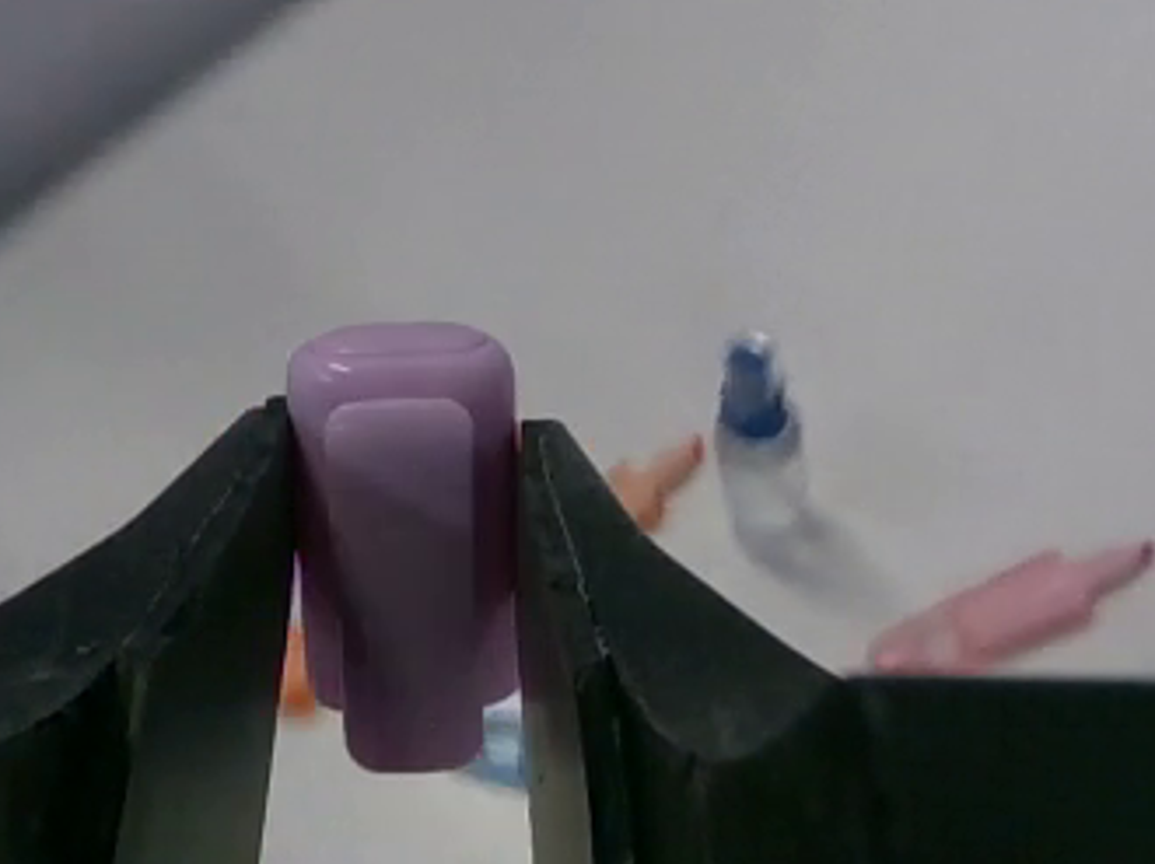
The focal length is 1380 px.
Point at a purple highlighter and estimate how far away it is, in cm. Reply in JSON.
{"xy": [407, 425], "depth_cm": 13.5}
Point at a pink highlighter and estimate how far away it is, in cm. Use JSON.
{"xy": [1044, 596], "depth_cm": 50.0}
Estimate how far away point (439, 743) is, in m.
0.145
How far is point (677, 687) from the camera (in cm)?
7.8
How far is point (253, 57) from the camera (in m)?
0.794
